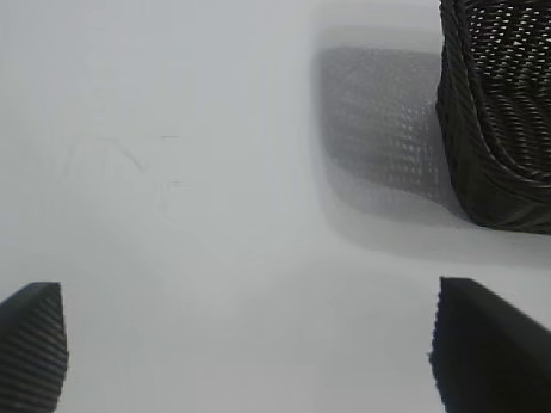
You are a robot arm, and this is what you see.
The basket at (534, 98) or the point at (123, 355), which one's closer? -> the point at (123, 355)
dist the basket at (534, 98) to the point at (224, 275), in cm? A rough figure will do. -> about 31 centimetres
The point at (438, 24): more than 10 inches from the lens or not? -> yes
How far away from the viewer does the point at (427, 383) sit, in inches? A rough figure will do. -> about 14 inches
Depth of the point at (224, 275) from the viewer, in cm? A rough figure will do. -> about 39 centimetres
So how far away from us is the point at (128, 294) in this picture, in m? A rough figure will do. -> about 0.37 metres
